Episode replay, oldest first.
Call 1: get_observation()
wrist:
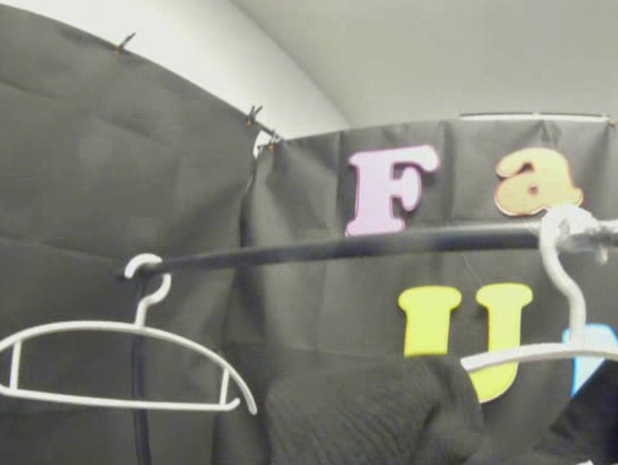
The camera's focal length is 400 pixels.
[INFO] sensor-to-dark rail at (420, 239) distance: 10.2 inches
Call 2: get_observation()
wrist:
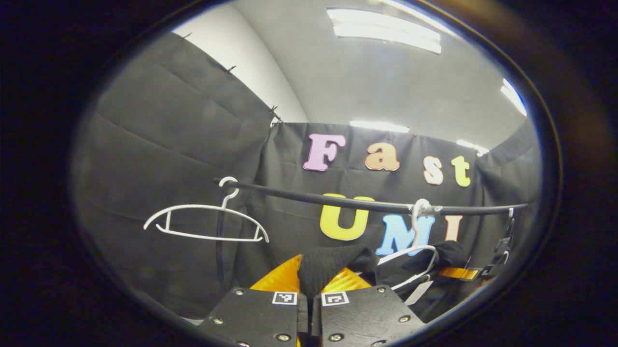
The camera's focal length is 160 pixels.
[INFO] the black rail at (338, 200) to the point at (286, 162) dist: 36.4 inches
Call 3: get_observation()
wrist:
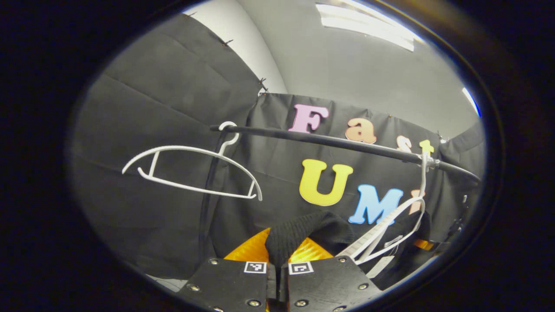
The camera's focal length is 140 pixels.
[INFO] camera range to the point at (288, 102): 45.7 inches
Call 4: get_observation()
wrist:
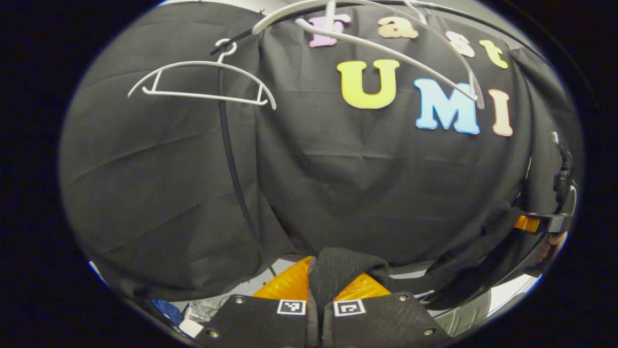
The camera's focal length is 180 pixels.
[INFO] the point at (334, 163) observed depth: 36.4 inches
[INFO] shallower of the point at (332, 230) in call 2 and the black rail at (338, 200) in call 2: The black rail at (338, 200) in call 2
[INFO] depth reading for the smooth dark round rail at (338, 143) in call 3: 8.4 inches
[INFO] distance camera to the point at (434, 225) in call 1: 40.4 inches
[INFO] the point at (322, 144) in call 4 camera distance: 36.1 inches
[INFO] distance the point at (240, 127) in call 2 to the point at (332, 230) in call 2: 40.5 inches
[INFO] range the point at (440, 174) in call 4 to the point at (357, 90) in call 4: 25.1 inches
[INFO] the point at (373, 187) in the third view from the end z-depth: 35.9 inches
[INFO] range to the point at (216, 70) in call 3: 28.6 inches
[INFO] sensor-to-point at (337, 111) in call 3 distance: 40.3 inches
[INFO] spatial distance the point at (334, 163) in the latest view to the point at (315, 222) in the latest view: 18.7 inches
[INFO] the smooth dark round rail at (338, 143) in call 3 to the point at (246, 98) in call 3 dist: 44.0 inches
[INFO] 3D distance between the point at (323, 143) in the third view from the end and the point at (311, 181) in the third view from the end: 14.1 inches
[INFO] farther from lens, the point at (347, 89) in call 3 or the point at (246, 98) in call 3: The point at (347, 89) in call 3
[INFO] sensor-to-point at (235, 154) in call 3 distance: 39.5 inches
